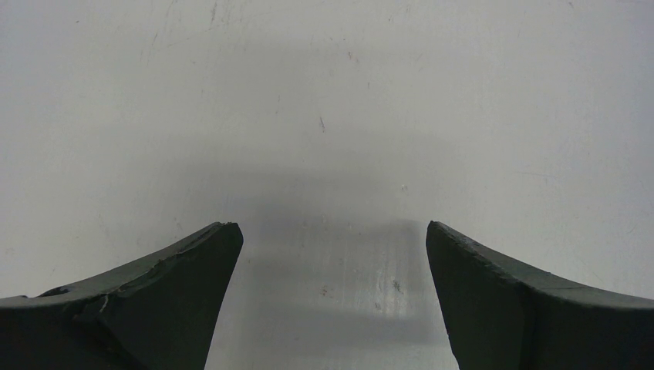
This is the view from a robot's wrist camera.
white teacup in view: no
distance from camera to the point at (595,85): 8.0 in
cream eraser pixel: not in this picture
